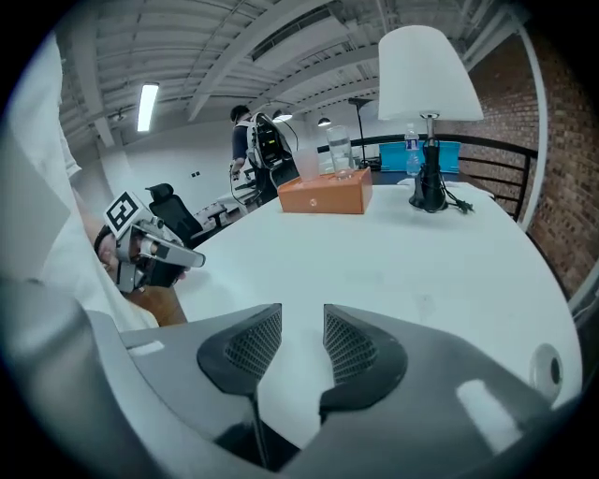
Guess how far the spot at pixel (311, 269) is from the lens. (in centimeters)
20.4 cm
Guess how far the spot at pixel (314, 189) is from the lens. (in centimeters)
33.6 cm
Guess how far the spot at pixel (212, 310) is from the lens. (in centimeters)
17.9 cm
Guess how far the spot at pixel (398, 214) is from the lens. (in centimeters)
26.3 cm
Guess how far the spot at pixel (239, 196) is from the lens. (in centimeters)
124.8 cm
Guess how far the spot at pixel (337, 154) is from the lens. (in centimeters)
32.3 cm
